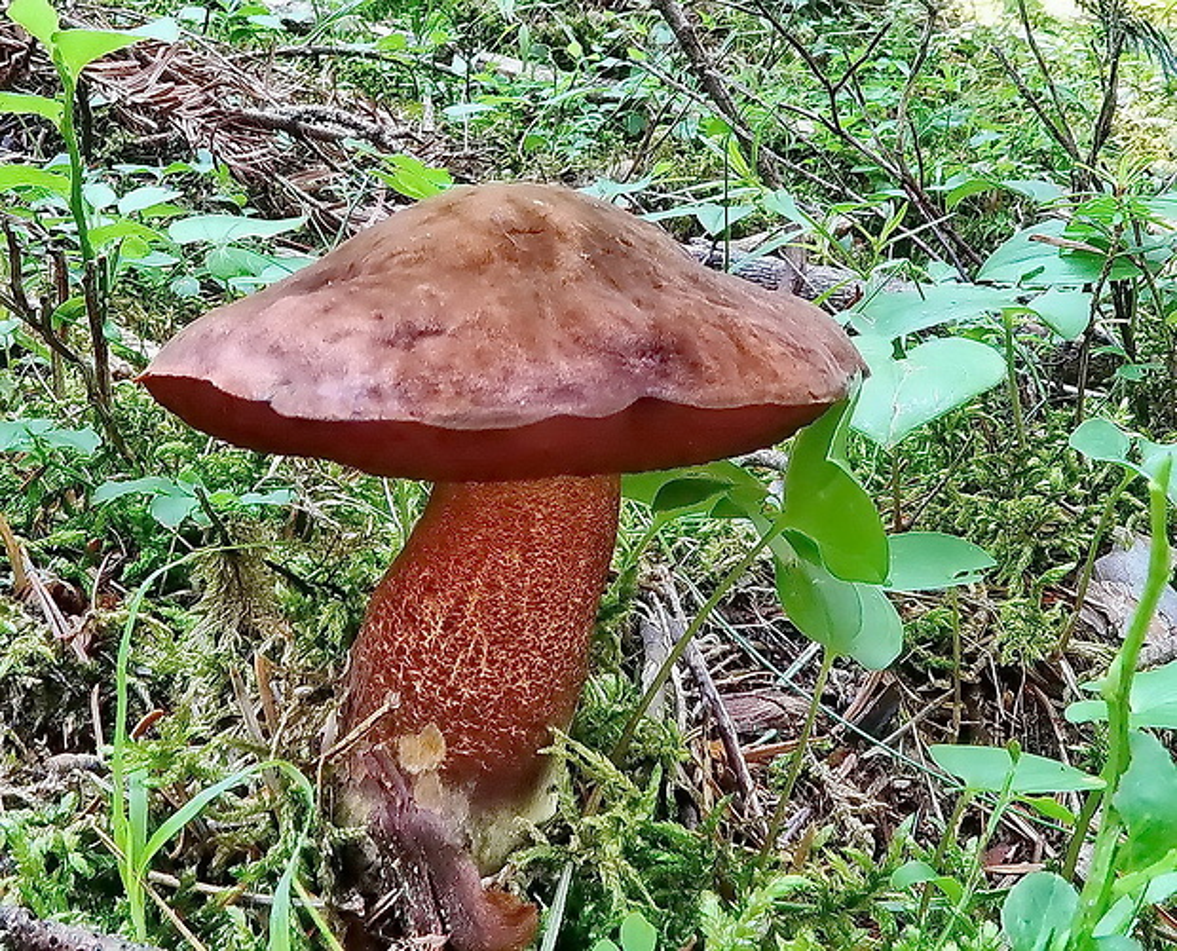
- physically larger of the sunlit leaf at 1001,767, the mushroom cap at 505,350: the mushroom cap
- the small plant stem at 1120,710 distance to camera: 23.8 centimeters
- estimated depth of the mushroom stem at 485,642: 32.7 centimeters
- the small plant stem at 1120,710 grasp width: 0.5 centimeters
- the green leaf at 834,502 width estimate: 1.7 centimeters
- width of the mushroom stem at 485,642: 4.7 centimeters
